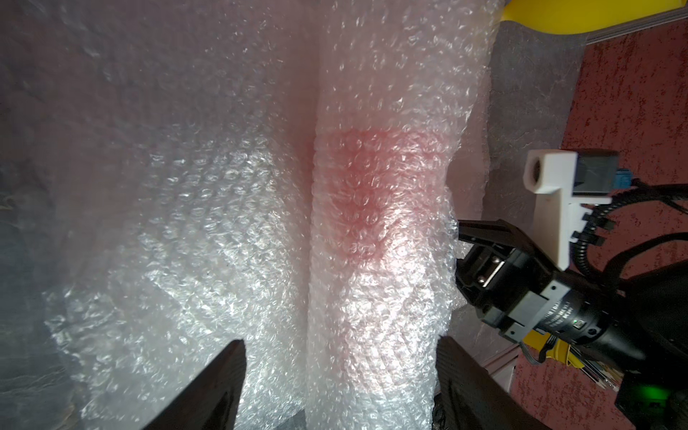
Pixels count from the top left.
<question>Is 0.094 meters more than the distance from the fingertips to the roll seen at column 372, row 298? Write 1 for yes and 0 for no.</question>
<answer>1</answer>
